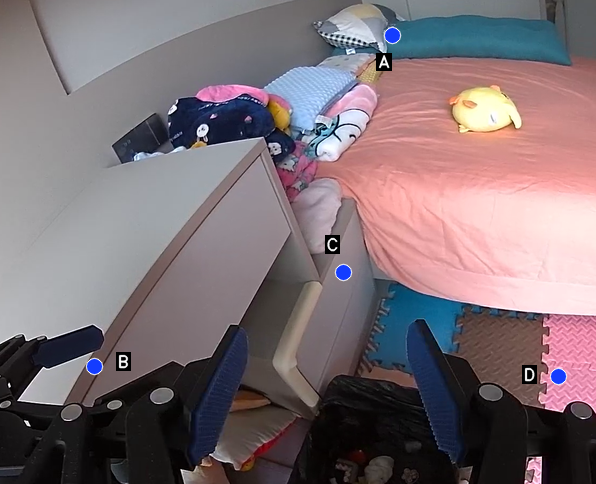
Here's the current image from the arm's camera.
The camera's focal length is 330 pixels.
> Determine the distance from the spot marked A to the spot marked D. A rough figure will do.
approximately 183 centimeters
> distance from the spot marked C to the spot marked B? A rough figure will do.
approximately 62 centimeters
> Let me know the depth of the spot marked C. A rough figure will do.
approximately 79 centimeters
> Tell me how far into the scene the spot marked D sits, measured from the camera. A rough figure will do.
approximately 66 centimeters
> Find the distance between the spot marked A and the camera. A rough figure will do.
approximately 156 centimeters
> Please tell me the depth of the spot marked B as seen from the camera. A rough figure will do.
approximately 25 centimeters
